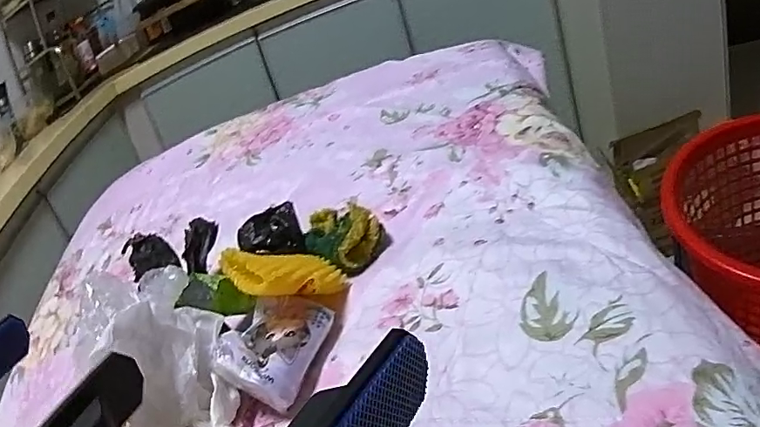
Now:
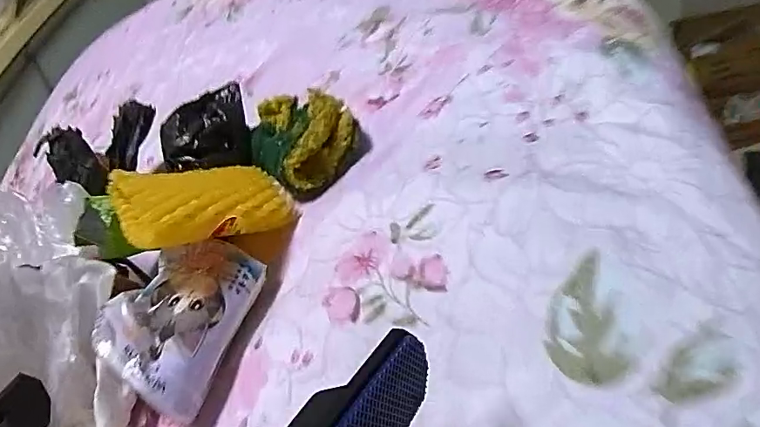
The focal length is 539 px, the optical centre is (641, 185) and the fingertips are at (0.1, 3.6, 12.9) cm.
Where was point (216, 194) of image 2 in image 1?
[297, 265]
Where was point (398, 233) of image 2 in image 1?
[423, 283]
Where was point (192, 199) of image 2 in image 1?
[283, 266]
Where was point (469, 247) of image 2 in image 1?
[469, 282]
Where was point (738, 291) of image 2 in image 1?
[633, 284]
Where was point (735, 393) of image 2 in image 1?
[633, 334]
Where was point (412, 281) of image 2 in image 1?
[436, 306]
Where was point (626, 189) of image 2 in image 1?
[561, 240]
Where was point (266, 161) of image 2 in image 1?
[322, 251]
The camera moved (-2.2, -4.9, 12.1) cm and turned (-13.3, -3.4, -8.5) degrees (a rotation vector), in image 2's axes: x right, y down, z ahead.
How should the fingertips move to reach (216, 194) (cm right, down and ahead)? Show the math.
In image 1: (297, 265)
Lens distortion: too large to triangulate
Depth by eye ≈ 15.9 cm
Right of the camera ≈ -16.4 cm
Down from the camera ≈ 0.3 cm
Offset = (right, down, depth) − fingertips = (-16.4, 0.3, 15.9) − (0.1, 3.6, 12.9) = (-16.5, -3.3, 3.0) cm
Would closing now pinch that exact spot? no
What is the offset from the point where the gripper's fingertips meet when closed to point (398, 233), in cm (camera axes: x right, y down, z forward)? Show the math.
In image 1: (423, 283)
Lens distortion: large, but it has little effect on this depth
With the camera's turn undone = (423, 283) rotated by (13.3, 3.4, 8.5) degrees = (458, 127)
Shift in y = 127 − 233 = -106 px
Pixels from centre = 127 − 185 = -58 px
Depth = (focal length × move down − pixels from centre × move ahead) / shift = (539 × (-4.9) − (-58) × 12.1) / (-106) = (-2641.1 − (-701.8)) / (-106) = -1939.3 / (-106) = 18.3 cm
Right of the camera ≈ -8.9 cm
Down from the camera ≈ 1.8 cm
Offset = (right, down, depth) − fingertips = (-8.9, 1.8, 18.3) − (0.1, 3.6, 12.9) = (-9.0, -1.8, 5.4) cm
Would closing now pinch that exact spot? no
